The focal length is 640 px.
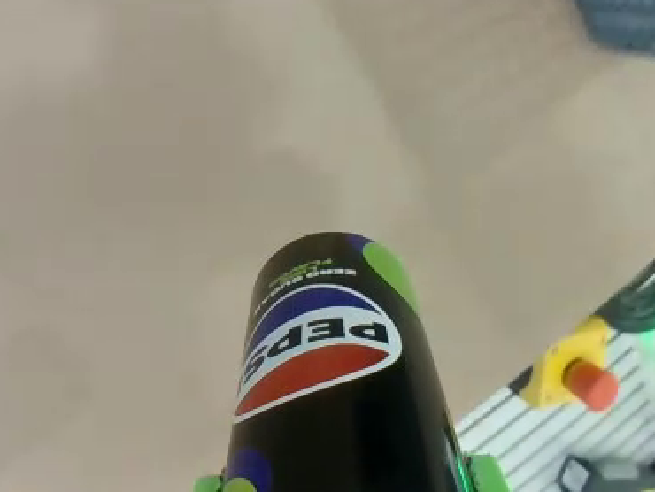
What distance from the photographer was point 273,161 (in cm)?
32.3

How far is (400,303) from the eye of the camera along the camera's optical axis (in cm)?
16.8

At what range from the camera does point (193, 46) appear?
0.296 meters

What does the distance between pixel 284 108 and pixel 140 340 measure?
140mm

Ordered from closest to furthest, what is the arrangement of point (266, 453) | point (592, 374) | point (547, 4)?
1. point (266, 453)
2. point (547, 4)
3. point (592, 374)

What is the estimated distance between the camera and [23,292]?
0.971 ft

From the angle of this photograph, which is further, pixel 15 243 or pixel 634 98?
pixel 634 98

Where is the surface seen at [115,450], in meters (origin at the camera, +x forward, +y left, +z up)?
(0.334, 0.119, -0.113)

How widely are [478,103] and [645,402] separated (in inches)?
19.52

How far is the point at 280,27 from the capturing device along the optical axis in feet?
1.007

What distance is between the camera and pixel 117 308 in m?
0.315

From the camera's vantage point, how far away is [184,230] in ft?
1.040

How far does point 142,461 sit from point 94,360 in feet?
0.226

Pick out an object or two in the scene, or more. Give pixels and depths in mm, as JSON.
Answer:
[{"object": "held can", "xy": [347, 448], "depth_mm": 113}]

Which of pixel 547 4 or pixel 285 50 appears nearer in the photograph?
pixel 285 50

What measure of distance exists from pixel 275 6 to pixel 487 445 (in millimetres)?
472

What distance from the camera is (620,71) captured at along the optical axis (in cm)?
38.0

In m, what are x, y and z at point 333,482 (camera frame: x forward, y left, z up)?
(0.106, -0.001, -0.041)
